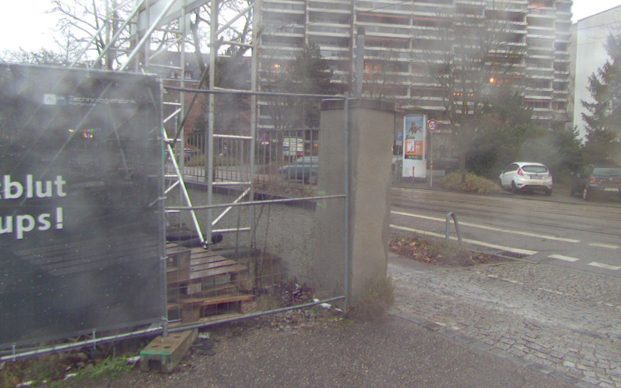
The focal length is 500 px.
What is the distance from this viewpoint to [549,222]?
12.3 meters

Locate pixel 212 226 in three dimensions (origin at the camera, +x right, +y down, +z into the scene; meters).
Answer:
(-1.39, 0.44, 7.07)

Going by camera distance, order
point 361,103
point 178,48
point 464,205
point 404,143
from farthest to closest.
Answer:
point 361,103, point 404,143, point 464,205, point 178,48

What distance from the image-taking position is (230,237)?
665cm

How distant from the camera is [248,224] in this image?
6.12 m

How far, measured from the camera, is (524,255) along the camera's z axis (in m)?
8.93

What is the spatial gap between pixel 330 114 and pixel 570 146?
35.8 meters

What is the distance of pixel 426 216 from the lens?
43.5 ft

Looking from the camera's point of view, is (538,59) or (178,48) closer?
(178,48)

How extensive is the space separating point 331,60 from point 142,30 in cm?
5805

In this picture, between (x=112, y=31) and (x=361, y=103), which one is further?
(x=361, y=103)

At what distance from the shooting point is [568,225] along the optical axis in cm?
1196

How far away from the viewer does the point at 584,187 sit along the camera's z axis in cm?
2120

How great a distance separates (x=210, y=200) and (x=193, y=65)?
1056cm

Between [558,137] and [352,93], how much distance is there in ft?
86.1

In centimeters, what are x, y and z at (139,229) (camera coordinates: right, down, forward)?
(-240, 47, 699)

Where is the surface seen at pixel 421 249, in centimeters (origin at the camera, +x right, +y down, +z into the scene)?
(177, 85, 821)

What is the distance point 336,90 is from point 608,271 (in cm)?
5496

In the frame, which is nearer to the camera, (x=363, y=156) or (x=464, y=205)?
(x=464, y=205)

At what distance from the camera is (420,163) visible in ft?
98.9

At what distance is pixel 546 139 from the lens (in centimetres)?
3147

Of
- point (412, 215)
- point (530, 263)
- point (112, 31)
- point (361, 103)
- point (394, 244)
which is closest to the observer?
point (112, 31)

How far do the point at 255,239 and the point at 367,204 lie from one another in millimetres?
9509
